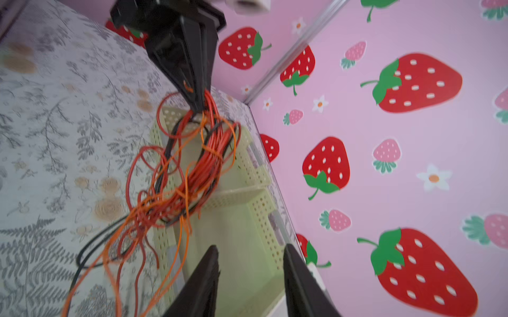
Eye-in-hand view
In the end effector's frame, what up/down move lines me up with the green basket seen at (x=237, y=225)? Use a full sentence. For the arm to point straight at the green basket seen at (x=237, y=225), its up/down shift in the end effector's frame is 27.6cm down.
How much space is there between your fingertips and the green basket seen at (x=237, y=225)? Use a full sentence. The Euclidean distance from the gripper fingertips to the green basket seen at (x=237, y=225) is 39.0cm.
